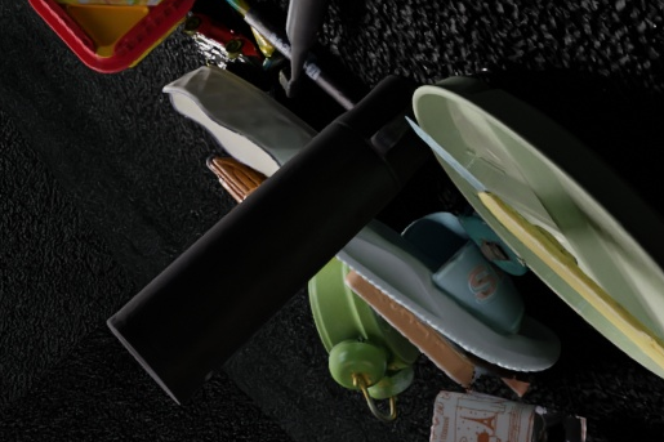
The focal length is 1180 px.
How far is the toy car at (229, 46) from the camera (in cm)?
97.5
